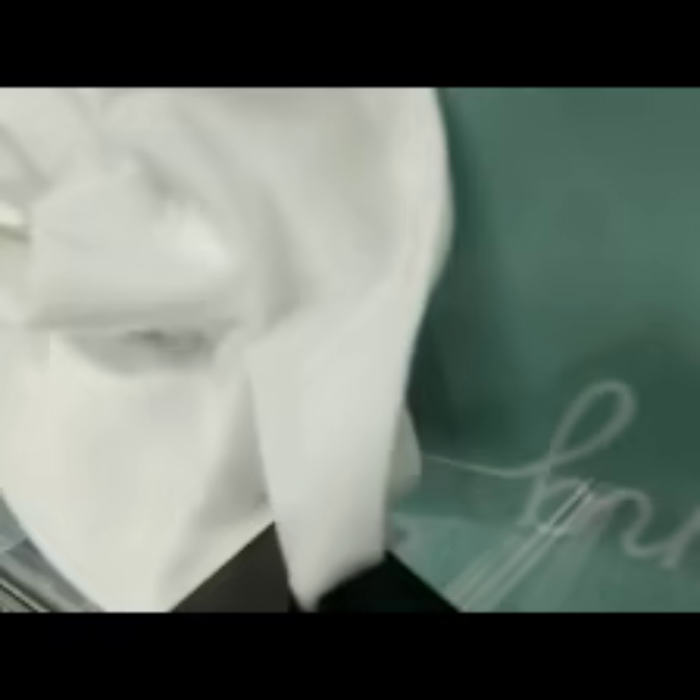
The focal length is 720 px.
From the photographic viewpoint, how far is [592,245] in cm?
12.7

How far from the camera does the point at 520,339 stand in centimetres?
14.7

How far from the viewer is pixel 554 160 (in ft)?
0.412

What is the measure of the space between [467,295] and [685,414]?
0.156 ft

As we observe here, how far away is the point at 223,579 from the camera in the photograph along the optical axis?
5.71 inches

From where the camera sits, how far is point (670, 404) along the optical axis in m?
0.131

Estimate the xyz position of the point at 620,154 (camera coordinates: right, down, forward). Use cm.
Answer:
(5.2, -3.8, 11.7)

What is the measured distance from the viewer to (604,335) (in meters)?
0.133

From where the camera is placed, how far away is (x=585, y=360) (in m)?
0.139

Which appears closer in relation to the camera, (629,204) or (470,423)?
(629,204)

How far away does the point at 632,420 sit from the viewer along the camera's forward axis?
137 mm

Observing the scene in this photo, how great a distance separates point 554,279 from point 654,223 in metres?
0.021

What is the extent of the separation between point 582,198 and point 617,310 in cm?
2.1

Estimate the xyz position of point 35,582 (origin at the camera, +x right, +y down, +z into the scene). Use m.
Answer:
(-0.198, 0.143, 0.530)

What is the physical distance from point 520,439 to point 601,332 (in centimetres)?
3.4

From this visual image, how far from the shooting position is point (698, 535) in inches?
5.47

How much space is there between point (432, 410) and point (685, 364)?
2.39 inches

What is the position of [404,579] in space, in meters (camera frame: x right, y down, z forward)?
(0.020, 0.039, 0.145)
